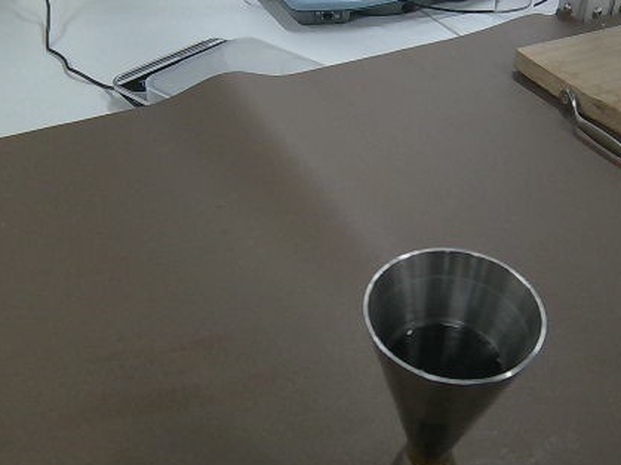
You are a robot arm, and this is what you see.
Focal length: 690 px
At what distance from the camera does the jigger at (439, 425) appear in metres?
0.187 m
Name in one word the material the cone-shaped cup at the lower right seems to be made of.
Metal
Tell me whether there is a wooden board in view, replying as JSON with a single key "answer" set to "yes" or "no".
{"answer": "yes"}
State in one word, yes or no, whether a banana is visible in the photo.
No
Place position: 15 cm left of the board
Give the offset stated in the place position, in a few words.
15 cm
